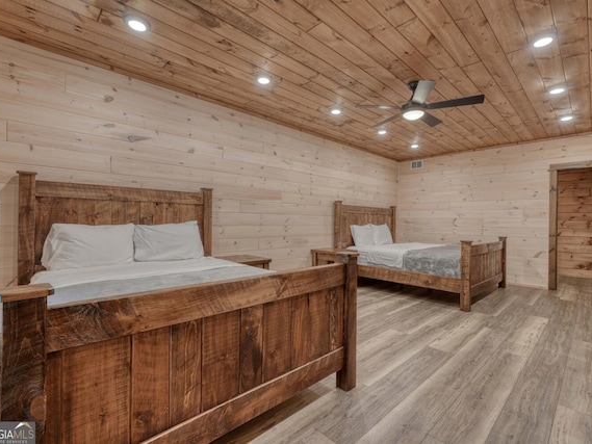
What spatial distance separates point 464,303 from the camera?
3478 millimetres

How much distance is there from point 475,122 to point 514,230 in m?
2.22

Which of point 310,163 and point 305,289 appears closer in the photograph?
point 305,289

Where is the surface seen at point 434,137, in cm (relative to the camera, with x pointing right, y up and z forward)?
(229, 140, 473)

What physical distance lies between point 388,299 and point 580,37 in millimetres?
3208

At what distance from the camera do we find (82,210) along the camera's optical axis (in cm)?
263

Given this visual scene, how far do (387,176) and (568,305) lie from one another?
11.8 ft

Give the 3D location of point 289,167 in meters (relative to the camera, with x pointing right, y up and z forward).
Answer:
(-0.09, 0.81, 4.33)

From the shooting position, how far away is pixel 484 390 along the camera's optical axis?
6.23 ft

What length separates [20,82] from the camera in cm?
240

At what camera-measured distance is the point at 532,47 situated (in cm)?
228

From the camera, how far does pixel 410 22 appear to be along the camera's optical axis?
204cm

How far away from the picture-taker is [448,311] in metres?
3.50

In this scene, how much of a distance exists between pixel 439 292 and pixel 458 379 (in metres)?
2.68

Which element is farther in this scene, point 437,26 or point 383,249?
point 383,249

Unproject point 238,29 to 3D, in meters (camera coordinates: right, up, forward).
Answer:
(-0.43, 1.44, 2.17)

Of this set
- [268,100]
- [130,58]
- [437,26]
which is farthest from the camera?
[268,100]

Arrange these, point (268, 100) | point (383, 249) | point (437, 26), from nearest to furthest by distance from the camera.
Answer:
point (437, 26), point (268, 100), point (383, 249)

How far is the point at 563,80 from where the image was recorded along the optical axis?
9.15ft

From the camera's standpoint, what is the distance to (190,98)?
3328 millimetres

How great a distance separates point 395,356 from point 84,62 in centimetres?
375

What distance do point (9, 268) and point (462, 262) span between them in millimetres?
4520

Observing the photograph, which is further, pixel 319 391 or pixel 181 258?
pixel 181 258
